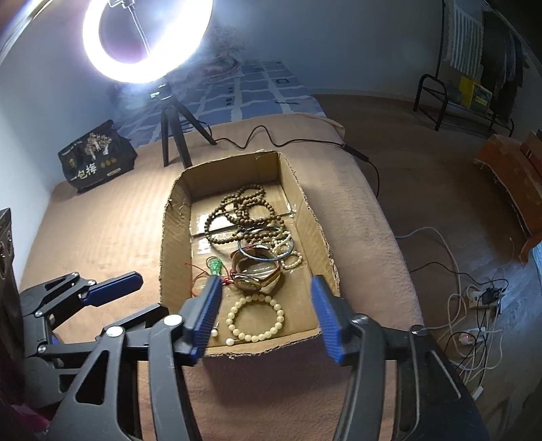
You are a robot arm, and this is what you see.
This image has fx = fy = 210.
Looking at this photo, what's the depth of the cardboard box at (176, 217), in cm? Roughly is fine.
28 cm.
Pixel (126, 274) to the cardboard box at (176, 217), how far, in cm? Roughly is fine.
14 cm.
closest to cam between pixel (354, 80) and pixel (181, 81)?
Pixel (181, 81).
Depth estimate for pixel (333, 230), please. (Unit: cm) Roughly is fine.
29 cm.
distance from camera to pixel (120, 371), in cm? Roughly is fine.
4 cm.
